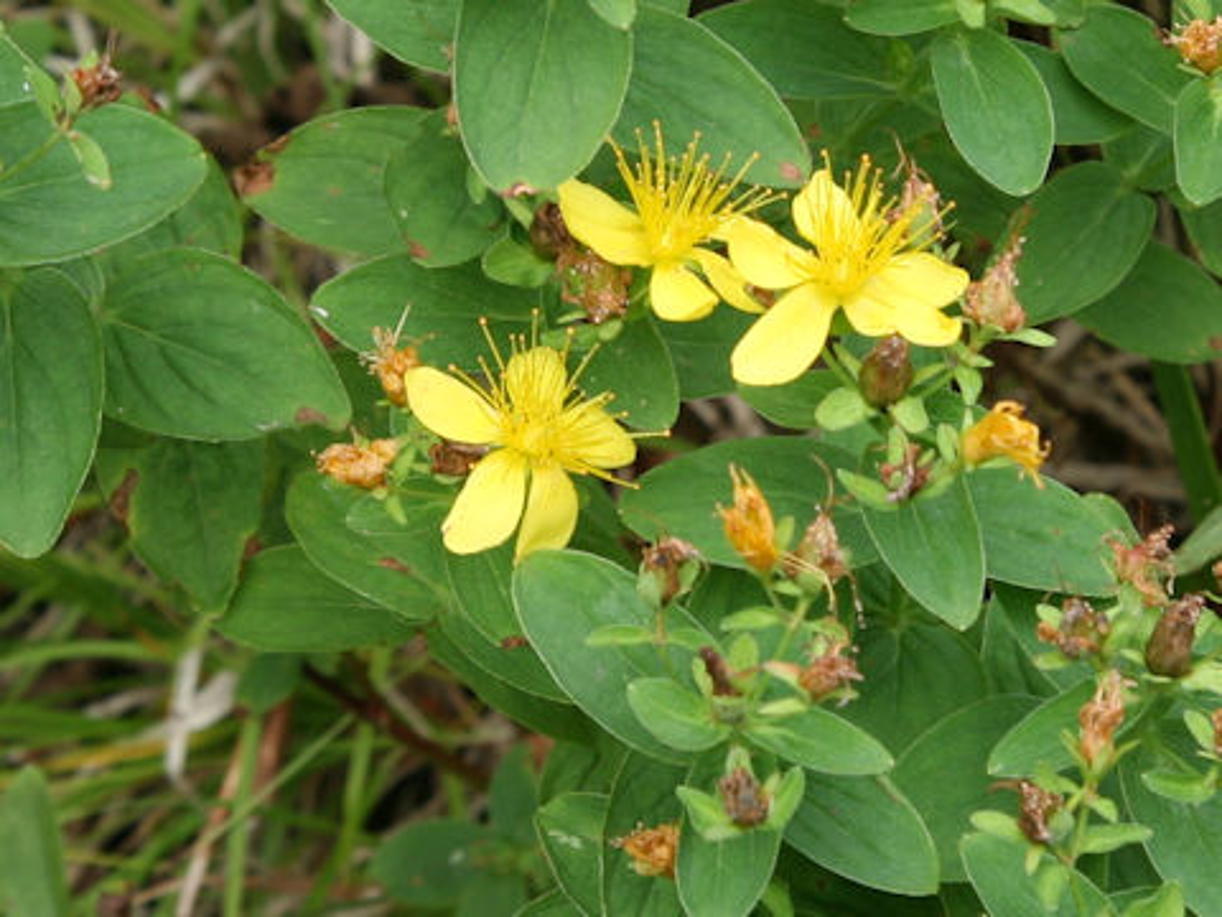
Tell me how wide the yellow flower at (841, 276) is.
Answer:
approximately 0.024 metres
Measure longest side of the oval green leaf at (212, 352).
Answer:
approximately 0.031 metres
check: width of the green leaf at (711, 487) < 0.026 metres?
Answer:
yes
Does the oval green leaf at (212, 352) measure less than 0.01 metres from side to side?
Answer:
no
